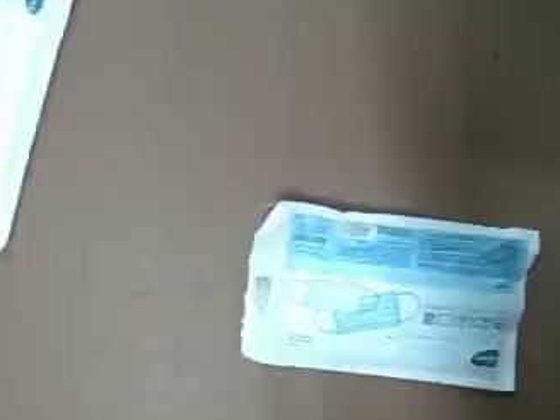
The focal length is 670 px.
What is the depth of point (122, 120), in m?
0.565
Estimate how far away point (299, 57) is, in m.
0.548
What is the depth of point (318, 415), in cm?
61.0
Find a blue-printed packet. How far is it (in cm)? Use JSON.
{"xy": [367, 294], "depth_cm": 57.1}
